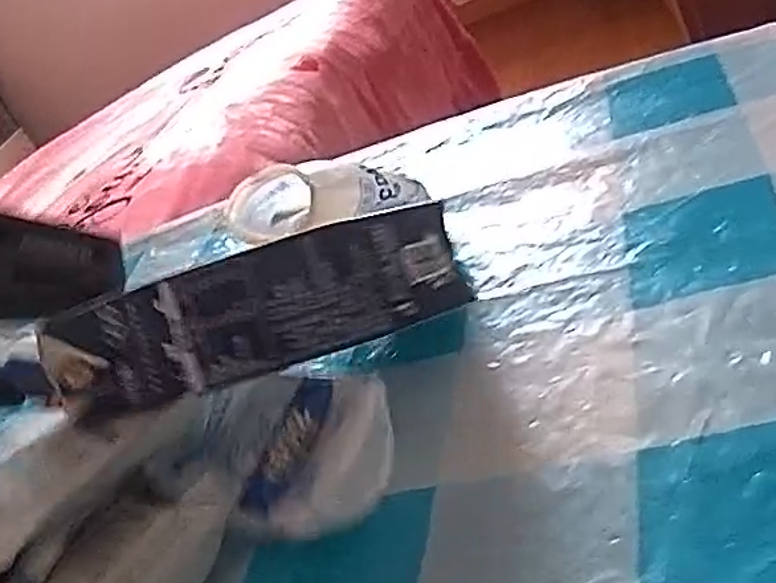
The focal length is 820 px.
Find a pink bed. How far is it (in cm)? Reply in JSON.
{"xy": [311, 65], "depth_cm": 112.4}
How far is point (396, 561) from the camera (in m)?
0.212
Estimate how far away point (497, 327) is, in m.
0.262
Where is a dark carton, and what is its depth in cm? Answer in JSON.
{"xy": [272, 317], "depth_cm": 25.0}
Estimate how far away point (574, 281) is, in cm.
25.9
